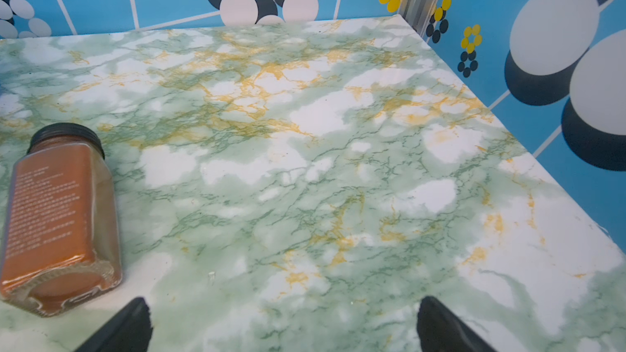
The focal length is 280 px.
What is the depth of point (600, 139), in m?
0.250
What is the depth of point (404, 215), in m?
0.203
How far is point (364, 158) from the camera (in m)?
0.237
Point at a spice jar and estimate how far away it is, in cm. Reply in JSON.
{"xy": [58, 221], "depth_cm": 14.2}
